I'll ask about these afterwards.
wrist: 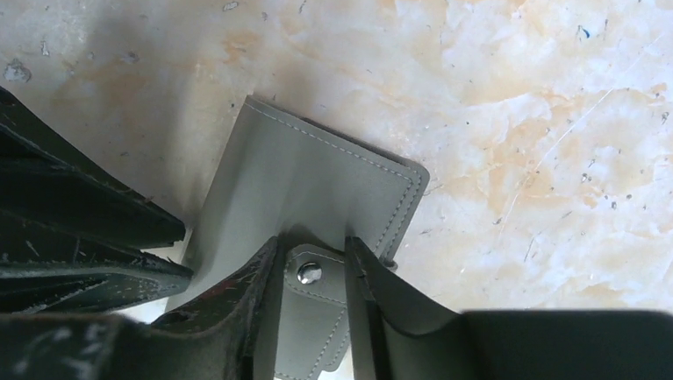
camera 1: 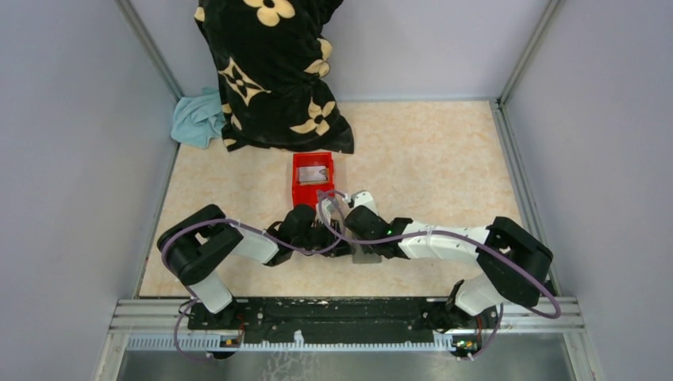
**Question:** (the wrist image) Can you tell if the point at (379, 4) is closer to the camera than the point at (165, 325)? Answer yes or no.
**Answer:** No

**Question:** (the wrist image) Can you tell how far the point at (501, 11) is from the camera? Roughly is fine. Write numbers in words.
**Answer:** Fifteen centimetres

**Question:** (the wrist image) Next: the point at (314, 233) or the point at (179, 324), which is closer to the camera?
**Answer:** The point at (179, 324)

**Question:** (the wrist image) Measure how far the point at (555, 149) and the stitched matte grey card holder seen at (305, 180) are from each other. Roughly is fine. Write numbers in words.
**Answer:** Eleven centimetres

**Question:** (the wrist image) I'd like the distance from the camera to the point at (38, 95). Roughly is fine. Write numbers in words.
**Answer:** Fourteen centimetres

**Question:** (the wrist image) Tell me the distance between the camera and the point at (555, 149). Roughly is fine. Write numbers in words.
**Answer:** Seventeen centimetres

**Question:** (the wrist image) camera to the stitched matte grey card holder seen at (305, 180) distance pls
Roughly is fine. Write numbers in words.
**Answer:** Fifteen centimetres

